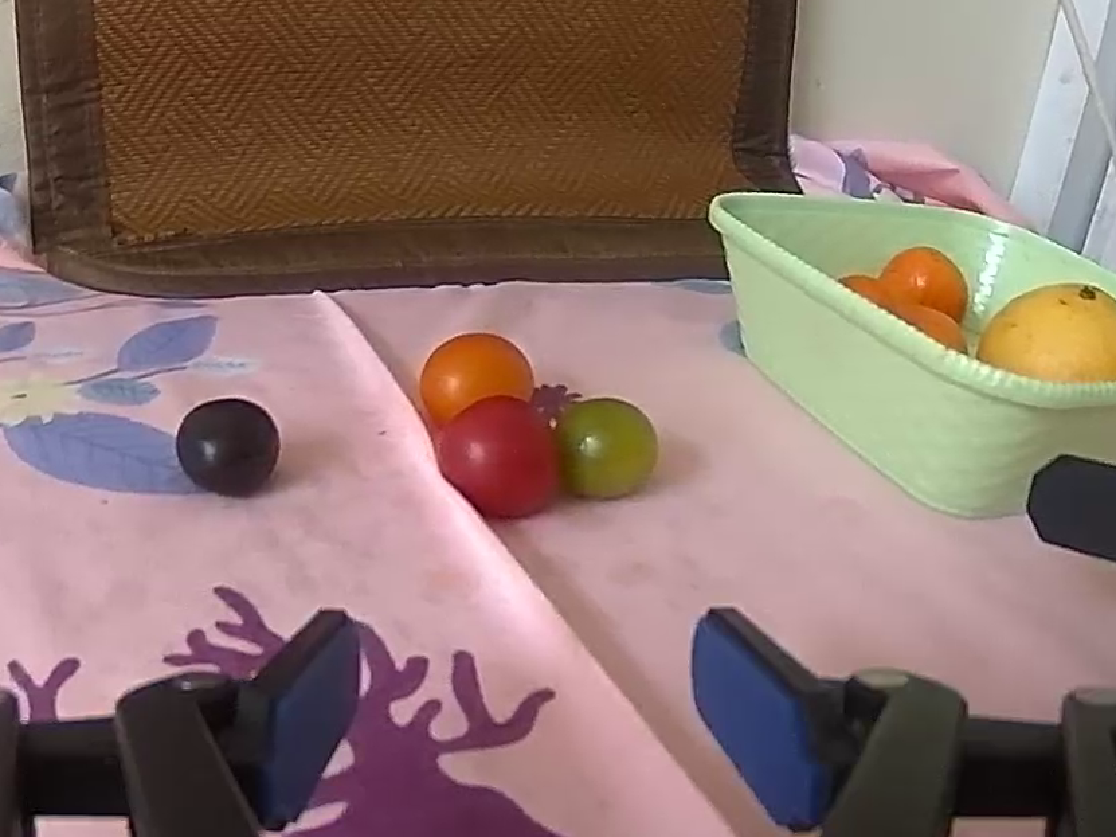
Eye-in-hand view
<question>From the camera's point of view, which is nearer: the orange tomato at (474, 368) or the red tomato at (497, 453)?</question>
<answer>The red tomato</answer>
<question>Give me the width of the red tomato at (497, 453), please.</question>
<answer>~1.2 inches</answer>
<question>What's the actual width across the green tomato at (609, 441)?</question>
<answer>~1.0 inches</answer>
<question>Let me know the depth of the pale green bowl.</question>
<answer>~10.3 inches</answer>
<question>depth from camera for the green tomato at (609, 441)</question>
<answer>~10.1 inches</answer>
